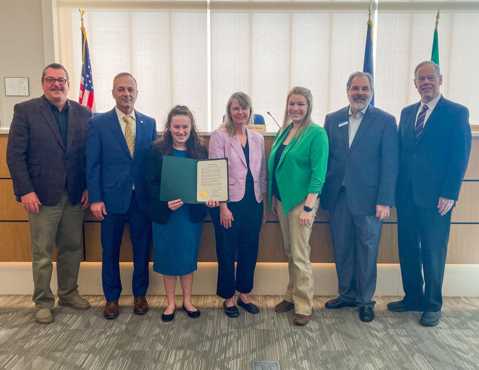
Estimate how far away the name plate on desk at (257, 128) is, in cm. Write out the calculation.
Opposite edges: (247, 127), (266, 128)
Real span ≈ 16.5 cm
Span in pixels = √((266 - 247)² + (128 - 127)²) = 19 px
Focal length ≈ 310 px
Depth = focal length · real span / span in pixels = 310 · 16.5 / 19 = 269.2 cm
